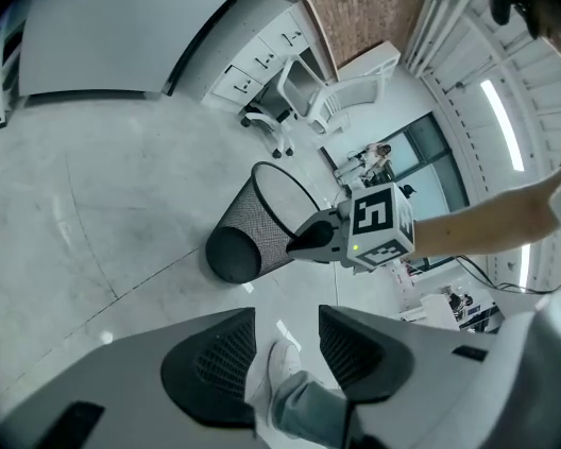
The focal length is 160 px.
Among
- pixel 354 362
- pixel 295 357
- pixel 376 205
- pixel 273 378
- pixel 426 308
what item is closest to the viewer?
pixel 354 362

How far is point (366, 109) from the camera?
2.57 metres

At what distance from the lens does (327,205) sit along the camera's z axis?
1518mm

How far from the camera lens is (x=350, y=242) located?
181 mm

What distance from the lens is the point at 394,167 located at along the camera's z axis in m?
3.01

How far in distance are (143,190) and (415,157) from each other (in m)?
4.36

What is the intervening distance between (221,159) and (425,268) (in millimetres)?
5017

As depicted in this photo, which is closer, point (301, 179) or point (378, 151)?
point (301, 179)

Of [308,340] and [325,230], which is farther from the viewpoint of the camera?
[308,340]

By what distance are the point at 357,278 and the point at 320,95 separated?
1410 millimetres

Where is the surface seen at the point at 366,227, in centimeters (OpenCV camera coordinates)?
(9.9, 0.3, 17.0)

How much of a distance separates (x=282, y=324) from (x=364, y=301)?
1.05m

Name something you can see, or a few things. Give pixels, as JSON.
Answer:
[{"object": "wastebasket", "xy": [245, 239]}]

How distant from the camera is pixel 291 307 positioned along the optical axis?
0.56 metres

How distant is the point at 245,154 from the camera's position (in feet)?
2.70

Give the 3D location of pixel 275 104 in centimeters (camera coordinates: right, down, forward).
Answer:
(-5.1, -106.9, 124.3)

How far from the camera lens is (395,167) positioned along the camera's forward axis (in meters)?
3.00

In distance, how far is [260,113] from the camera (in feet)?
3.67
